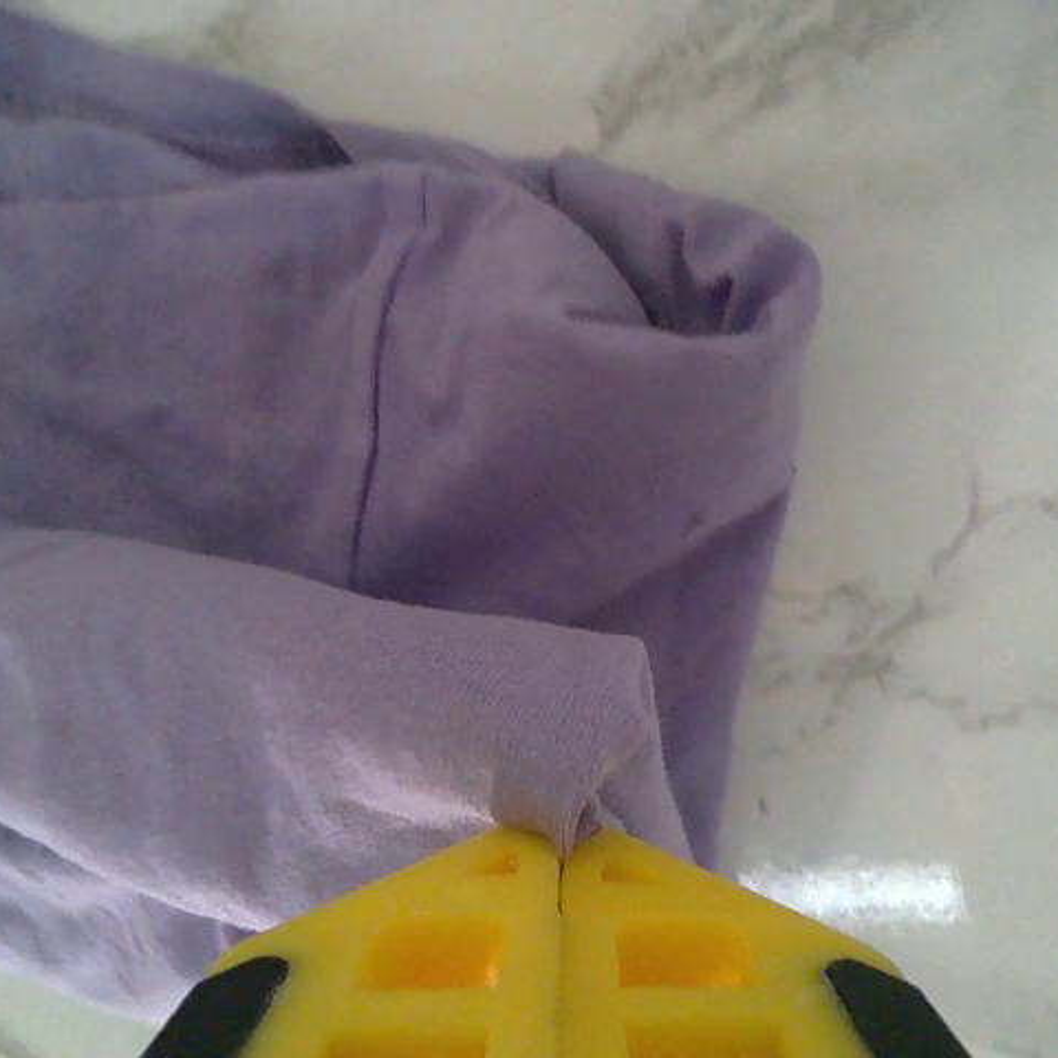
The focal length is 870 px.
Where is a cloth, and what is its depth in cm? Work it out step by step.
Location: (318, 468)
Edges: (160, 1012), (345, 125)
Span in pixels = √((345 − 160)² + (1012 − 125)²) = 906 px
True span ≈ 21.3 cm
Distance = focal length × true span / span in pixels = 870 × 21.3 / 906 = 20.5 cm
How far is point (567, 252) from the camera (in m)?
0.164
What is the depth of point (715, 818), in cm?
18.6
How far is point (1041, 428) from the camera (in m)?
0.156
